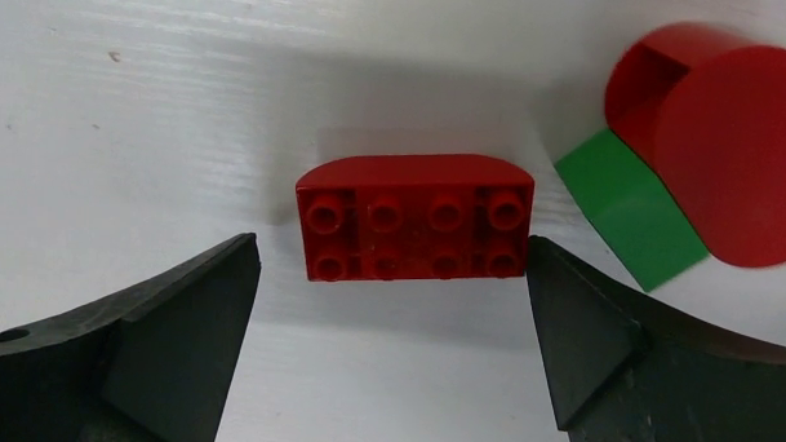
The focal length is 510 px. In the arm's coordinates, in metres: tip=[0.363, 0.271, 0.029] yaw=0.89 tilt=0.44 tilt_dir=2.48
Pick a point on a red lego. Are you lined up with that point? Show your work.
Red lego: pixel (445, 215)
Spot straight below the gripper: (390, 247)
Gap right in the image ≈ 0.015 m
Gap up in the image ≈ 0.016 m
Image right, in the arm's axes = (cos(yaw), sin(yaw)) = (cos(0.89), sin(0.89)) = (0.629, 0.777)
Image up, in the arm's axes = (-sin(yaw), cos(yaw)) = (-0.777, 0.629)
Move = gap right × image right + gap up × image up = 0.015 × (0.629, 0.777) + 0.016 × (-0.777, 0.629) = (-0.003, 0.022) m
Goal = tip + move = (0.363, 0.271) + (-0.003, 0.022) = (0.360, 0.293) m
Distance to move = √((-0.003)² + 0.022²) = 0.022 m
Lined up (within 0.02 m)? 0.022 ≥ 0.02, so no
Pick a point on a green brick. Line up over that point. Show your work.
Green brick: pixel (621, 195)
Spot straight below the gripper: (390, 247)
Gap right in the image ≈ 0.057 m
Gap up in the image ≈ 0.026 m
Image right, in the arm's axes = (cos(yaw), sin(yaw)) = (cos(0.89), sin(0.89)) = (0.629, 0.777)
Image up, in the arm's axes = (-sin(yaw), cos(yaw)) = (-0.777, 0.629)
Move = gap right × image right + gap up × image up = 0.057 × (0.629, 0.777) + 0.026 × (-0.777, 0.629) = (0.016, 0.061) m
Goal = tip + move = (0.363, 0.271) + (0.016, 0.061) = (0.379, 0.332) m
Distance to move = √(0.016² + 0.061²) = 0.063 m
Lined up to begin with (within 0.02 m)? 0.063 ≥ 0.02, so no
